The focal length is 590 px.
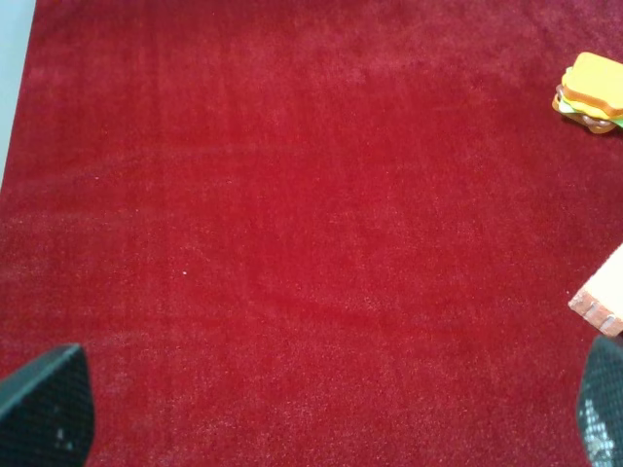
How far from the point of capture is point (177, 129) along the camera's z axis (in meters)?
0.470

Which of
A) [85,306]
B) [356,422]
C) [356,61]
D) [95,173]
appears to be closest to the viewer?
[356,422]

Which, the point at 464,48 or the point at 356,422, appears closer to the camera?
the point at 356,422

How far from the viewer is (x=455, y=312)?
0.388m

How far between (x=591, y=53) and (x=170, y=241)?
1.261ft

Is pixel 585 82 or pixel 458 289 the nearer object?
pixel 458 289

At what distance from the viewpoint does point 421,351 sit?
14.76 inches

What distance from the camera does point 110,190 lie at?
17.34 inches

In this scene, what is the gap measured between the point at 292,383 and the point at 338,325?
0.157 feet

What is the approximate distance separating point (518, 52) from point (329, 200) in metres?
0.223

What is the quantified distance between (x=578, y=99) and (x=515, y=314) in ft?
0.596

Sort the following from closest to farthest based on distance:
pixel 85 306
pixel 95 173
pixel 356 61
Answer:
1. pixel 85 306
2. pixel 95 173
3. pixel 356 61

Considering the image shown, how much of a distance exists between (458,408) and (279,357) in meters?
0.113

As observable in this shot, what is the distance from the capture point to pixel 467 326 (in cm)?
38.3

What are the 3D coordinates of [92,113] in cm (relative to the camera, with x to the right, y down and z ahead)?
(-17.4, -9.3, 47.9)

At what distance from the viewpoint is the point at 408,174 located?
44.6cm

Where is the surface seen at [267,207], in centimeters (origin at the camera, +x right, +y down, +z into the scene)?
(-3.2, -1.6, 43.2)

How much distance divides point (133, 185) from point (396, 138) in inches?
8.01

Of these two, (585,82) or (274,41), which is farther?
(274,41)

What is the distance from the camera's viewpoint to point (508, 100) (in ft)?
1.583

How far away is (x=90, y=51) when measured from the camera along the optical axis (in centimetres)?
51.5

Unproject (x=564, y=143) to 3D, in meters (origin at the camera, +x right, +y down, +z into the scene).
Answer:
(0.195, -0.066, 0.459)

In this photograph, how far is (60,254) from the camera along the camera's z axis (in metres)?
0.413
